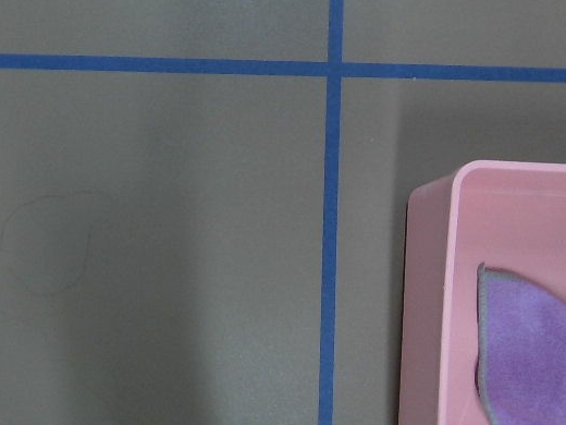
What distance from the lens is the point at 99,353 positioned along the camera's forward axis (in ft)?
1.14

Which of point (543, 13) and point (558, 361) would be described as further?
point (543, 13)

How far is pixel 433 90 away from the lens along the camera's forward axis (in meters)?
0.36

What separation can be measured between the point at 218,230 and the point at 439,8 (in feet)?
0.72

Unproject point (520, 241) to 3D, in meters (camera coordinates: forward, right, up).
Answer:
(0.359, 0.166, -0.020)

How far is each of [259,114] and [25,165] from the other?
0.545 ft

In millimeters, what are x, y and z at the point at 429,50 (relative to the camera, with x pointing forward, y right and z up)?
(356, 102, 113)

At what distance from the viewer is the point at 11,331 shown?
13.51 inches

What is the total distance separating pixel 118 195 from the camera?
0.34 metres

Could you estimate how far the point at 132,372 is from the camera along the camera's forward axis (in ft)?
1.14

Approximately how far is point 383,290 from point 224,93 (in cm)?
17.7

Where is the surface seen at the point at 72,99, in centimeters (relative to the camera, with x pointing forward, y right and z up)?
(34.2, -14.6, 7.8)

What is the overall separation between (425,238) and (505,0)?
186 mm

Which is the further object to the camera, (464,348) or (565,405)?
(464,348)

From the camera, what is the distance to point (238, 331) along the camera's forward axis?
352mm

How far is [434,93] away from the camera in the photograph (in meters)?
0.36

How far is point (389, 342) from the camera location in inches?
14.11

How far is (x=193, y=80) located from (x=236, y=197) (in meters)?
0.09

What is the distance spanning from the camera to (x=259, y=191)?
13.82 inches

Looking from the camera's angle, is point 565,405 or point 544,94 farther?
point 544,94

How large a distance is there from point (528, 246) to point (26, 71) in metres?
0.37
